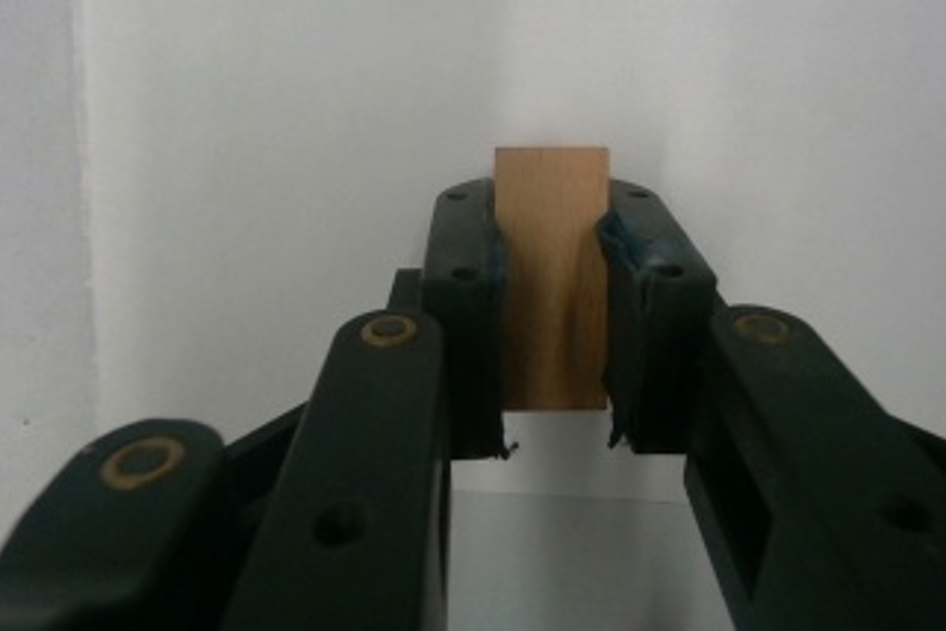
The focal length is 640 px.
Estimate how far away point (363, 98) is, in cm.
10.6
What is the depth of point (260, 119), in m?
0.107
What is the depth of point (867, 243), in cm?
10.6
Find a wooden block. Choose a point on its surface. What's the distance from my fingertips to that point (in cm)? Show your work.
Where the fingertips would meet: at (538, 249), depth ≈ 10.8 cm
Wooden block: at (549, 181), depth ≈ 7.9 cm
Forward = object depth − fingertip depth = 7.9 − 10.8 = -2.9 cm
Right of the fingertips ≈ 0.0 cm
Down from the fingertips ≈ -0.7 cm
Total distance = √(forward² + right² + down²) = √((-2.9)² + 0.0² + (-0.7)²) = 3.0 cm
